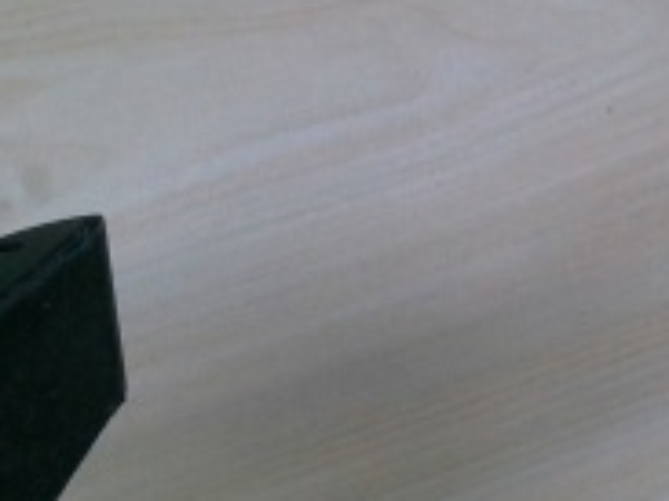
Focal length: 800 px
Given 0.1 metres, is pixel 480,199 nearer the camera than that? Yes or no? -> no
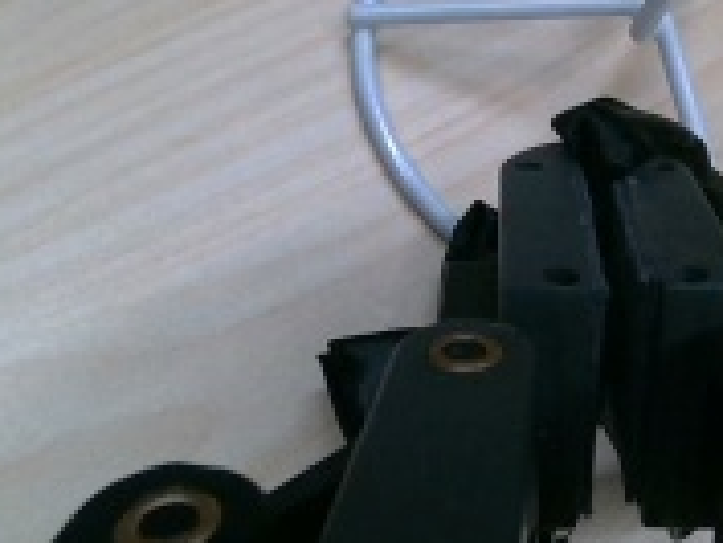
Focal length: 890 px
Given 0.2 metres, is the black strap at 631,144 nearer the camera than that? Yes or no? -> yes
